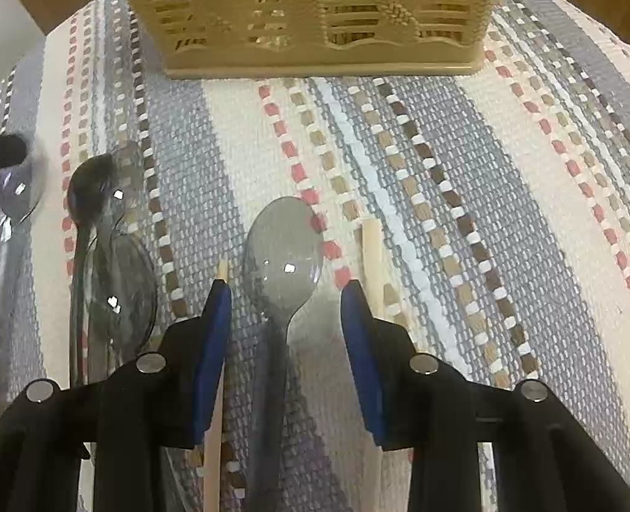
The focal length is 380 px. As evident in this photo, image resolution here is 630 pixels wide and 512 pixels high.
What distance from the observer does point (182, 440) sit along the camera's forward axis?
7.1 centimetres

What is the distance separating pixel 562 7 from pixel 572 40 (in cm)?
4.1

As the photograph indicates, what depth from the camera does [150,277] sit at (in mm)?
158

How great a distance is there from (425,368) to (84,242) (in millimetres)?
167

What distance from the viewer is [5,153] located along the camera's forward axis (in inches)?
5.76

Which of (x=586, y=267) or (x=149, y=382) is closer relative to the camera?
(x=149, y=382)

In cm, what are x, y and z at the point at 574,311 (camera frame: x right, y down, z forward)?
(11.2, 2.8, 13.4)

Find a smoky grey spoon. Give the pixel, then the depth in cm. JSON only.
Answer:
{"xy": [281, 271], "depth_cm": 15.3}

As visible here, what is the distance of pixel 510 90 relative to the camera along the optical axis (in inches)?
6.48

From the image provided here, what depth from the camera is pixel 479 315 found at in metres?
0.140

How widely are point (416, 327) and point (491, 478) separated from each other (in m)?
0.074

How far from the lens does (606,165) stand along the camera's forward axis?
0.148m

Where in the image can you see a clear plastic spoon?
(19,189)

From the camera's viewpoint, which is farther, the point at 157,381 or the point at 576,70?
the point at 576,70

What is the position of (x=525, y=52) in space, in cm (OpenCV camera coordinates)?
(12.5, -11.1, 17.0)

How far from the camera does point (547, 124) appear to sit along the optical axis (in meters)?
0.157

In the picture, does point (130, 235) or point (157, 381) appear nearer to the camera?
point (157, 381)

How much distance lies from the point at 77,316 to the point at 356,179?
14.8 cm

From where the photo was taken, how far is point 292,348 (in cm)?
14.5
